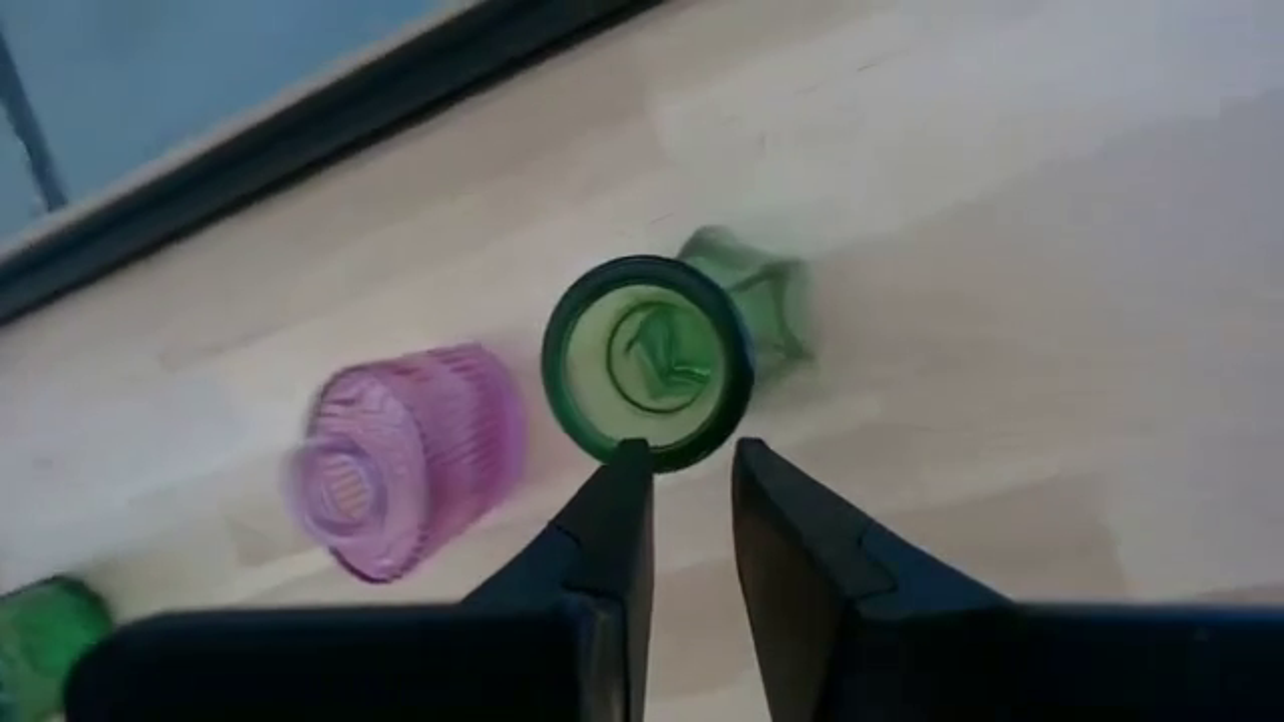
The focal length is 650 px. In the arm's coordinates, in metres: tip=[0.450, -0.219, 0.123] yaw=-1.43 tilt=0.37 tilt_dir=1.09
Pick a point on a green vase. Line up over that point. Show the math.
Green vase: at (671, 331)
Spot straight below the gripper: (776, 361)
Offset right in the image ~ -0.008 m
Offset up in the image ~ 0.022 m
Image right, in the arm's axes = (cos(yaw), sin(yaw)) = (cos(-1.43), sin(-1.43)) = (0.140, -0.990)
Image up, in the arm's axes = (-sin(yaw), cos(yaw)) = (0.990, 0.140)
Move = offset right * image right + offset up * image up = -0.008 * (0.140, -0.990) + 0.022 * (0.990, 0.140) = (0.021, 0.011) m
Goal = tip + move = (0.450, -0.219) + (0.021, 0.011) = (0.471, -0.208) m
Length of the move = sqrt(0.021**2 + 0.011**2) = 0.024 m
Already lined up (within 0.02 m)? 0.024 >= 0.02, so no
